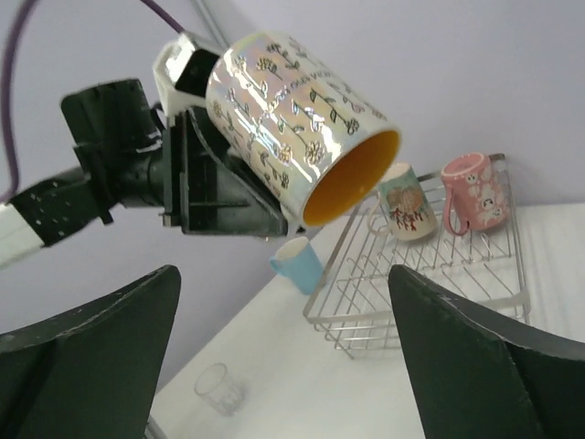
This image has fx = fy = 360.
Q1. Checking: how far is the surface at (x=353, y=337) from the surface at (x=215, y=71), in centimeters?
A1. ~49 centimeters

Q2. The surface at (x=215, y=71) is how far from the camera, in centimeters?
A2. That's 24 centimeters.

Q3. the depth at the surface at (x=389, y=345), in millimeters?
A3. It's 563 millimeters away.

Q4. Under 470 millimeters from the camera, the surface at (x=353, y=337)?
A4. no

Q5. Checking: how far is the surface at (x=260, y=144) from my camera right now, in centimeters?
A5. I'd estimate 23 centimeters.

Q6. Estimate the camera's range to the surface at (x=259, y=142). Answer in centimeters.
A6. The camera is 23 centimeters from the surface at (x=259, y=142).

